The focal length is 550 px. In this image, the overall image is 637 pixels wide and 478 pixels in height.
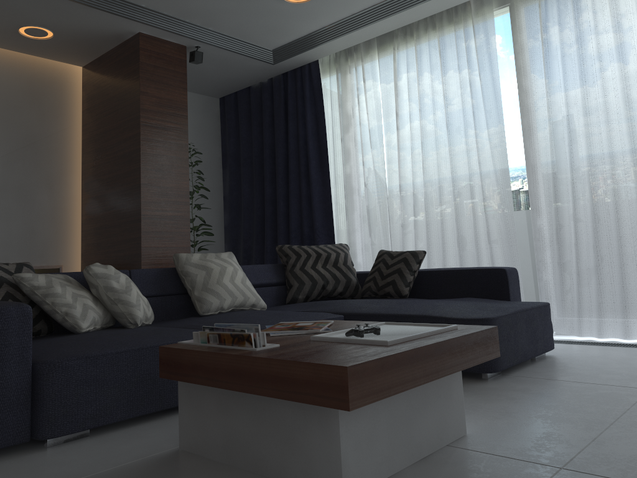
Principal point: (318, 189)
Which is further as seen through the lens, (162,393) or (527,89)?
(527,89)

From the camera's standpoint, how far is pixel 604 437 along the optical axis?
1.70m

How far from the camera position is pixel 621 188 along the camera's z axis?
3.53 m

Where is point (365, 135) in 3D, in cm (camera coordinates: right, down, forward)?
(43, -49, 500)

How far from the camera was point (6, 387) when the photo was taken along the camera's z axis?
184cm

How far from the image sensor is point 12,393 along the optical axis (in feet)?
6.07

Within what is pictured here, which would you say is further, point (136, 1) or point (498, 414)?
point (136, 1)

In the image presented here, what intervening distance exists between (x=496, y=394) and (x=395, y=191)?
2.62 metres

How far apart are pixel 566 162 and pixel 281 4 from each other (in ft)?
7.77

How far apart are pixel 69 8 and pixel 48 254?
2157mm

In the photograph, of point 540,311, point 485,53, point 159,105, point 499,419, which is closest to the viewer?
point 499,419

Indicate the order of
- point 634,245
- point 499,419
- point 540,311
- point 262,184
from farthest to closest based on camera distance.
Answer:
point 262,184
point 634,245
point 540,311
point 499,419

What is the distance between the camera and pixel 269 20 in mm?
4433

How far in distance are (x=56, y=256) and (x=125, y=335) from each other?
2976 mm

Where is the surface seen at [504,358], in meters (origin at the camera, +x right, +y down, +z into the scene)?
(0.89, 0.81, 2.62)

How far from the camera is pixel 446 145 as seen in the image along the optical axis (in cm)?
450

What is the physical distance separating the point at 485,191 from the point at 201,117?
3.37m

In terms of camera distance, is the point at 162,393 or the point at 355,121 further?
the point at 355,121

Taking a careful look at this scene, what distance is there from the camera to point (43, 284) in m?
2.51

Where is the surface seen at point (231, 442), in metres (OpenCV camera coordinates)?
(-0.26, 0.75, 1.64)

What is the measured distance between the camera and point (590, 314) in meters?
3.62

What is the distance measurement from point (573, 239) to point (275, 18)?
277 centimetres

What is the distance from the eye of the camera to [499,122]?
4.15m
